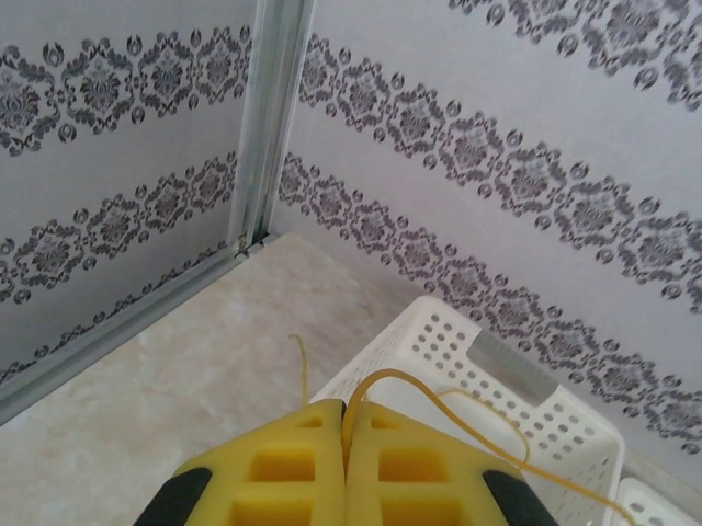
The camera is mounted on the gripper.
Question: Depth of the spot at (x=281, y=32) from the viewer?
Answer: 41.7 centimeters

Question: So which is further, the spot at (x=627, y=112) or the spot at (x=283, y=271)?
Answer: the spot at (x=283, y=271)

Question: In this image, is the spot at (x=613, y=193) over 70 centimeters away from the camera?
Answer: no

Question: Please report the distance between the lens and the spot at (x=291, y=202).
Answer: 54.7 centimeters

Question: Given the spot at (x=552, y=339) and the spot at (x=270, y=429), return the one closer to the camera.
Answer: the spot at (x=270, y=429)

